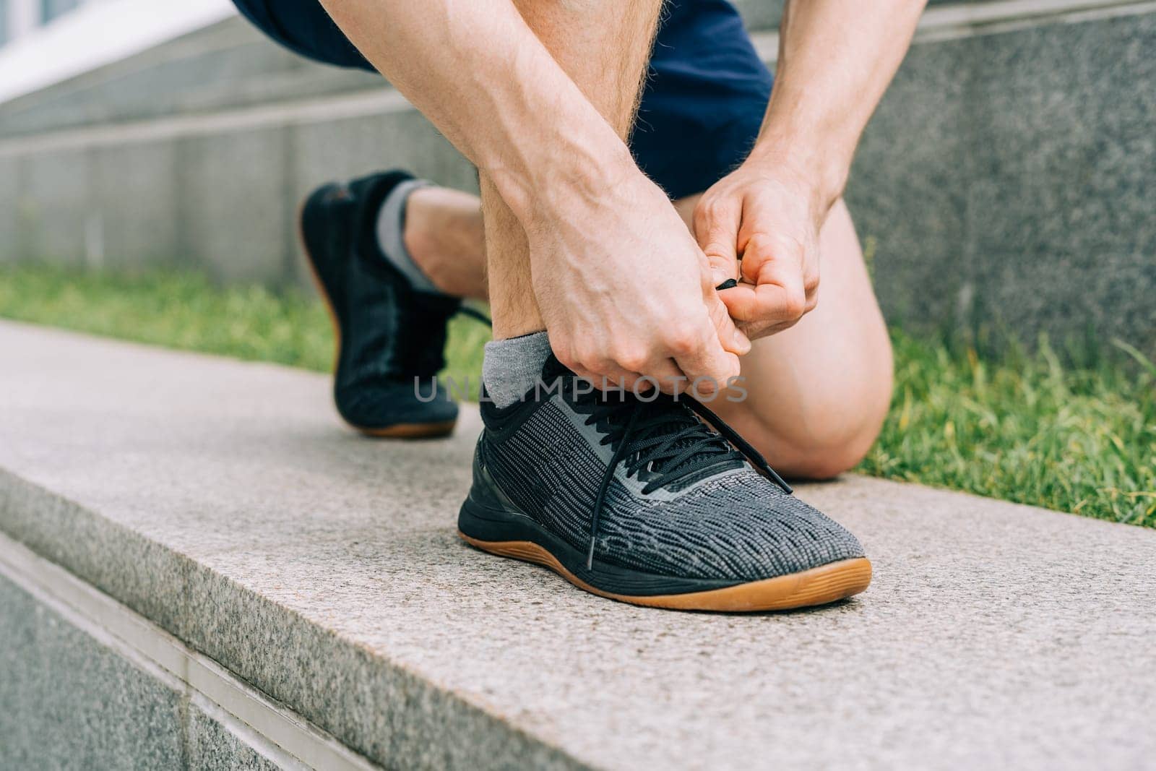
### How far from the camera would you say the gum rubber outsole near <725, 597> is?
About 98.3 cm

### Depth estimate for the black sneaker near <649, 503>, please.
About 103.4 cm

